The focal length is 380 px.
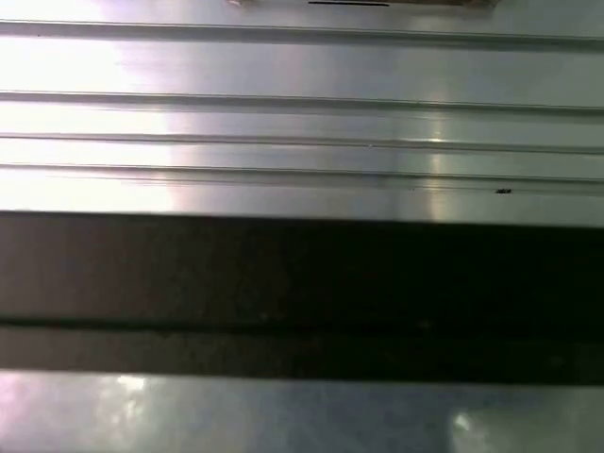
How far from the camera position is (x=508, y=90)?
0.683 ft

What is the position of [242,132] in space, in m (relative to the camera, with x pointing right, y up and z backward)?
(-0.032, 0.055, -0.210)

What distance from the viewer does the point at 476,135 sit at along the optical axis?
20.9cm

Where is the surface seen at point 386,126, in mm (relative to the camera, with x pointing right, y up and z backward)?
(48, 58, -210)

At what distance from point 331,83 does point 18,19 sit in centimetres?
17.8

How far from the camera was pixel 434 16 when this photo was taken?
20.7 centimetres

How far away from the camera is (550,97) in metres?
0.21

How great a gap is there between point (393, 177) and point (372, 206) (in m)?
0.02

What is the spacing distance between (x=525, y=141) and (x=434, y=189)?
0.06 metres

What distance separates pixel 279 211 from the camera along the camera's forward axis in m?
0.21

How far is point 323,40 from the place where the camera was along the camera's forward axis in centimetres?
20.7

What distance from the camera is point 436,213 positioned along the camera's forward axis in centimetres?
20.6

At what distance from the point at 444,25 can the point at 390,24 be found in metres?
0.03

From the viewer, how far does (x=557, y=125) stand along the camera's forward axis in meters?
0.21

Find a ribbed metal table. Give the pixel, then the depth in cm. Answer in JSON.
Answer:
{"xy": [302, 124], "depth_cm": 21.0}
